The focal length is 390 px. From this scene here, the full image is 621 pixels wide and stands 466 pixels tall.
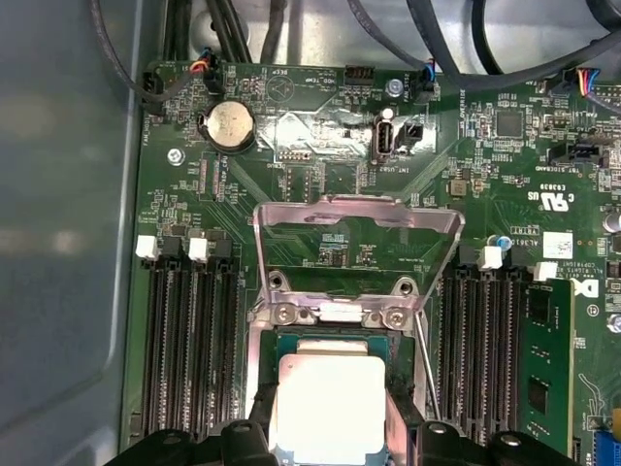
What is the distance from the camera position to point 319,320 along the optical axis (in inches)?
6.46

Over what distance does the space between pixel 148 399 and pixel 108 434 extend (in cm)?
2.0

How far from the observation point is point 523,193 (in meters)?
0.168

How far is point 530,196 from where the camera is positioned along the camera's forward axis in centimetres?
16.8

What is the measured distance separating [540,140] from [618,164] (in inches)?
1.42

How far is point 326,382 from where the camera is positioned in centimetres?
14.9

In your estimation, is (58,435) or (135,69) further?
(135,69)

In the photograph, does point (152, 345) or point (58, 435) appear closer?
point (58, 435)

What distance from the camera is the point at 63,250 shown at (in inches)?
4.90

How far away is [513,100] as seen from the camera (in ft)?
0.559

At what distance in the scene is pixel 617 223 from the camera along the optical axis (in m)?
0.161

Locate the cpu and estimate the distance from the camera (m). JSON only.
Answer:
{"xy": [329, 402], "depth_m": 0.149}

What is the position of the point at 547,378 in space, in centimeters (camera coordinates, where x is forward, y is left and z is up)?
(14.2, -8.9, -5.2)

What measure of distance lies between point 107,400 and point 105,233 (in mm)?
67

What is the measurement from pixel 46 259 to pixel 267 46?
135mm

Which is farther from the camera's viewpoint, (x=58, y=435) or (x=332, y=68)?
(x=332, y=68)

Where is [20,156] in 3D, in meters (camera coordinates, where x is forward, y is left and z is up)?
(0.104, 0.079, 0.022)

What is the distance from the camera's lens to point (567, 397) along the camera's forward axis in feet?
0.434
